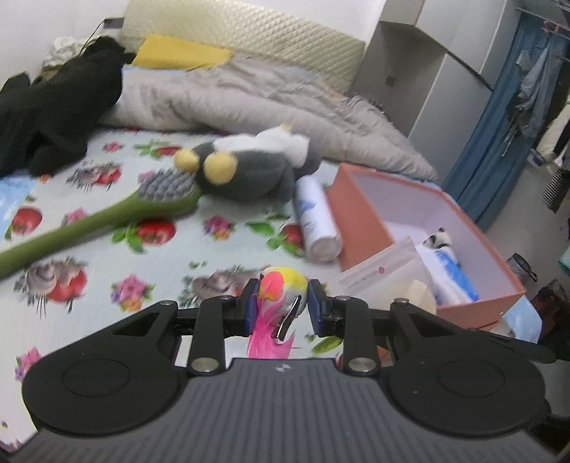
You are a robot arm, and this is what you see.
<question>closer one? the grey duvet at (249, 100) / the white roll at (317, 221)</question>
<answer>white roll</answer>
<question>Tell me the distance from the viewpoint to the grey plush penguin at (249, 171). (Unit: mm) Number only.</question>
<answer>421</answer>
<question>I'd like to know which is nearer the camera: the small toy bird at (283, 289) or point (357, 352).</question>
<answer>point (357, 352)</answer>
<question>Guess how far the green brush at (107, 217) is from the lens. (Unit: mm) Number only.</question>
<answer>346</answer>
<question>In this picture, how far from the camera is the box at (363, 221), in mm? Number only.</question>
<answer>412</answer>
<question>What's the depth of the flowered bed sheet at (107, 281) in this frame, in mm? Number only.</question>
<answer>293</answer>
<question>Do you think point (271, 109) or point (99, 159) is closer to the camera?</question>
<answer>point (99, 159)</answer>
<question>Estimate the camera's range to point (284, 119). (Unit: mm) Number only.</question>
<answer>729</answer>
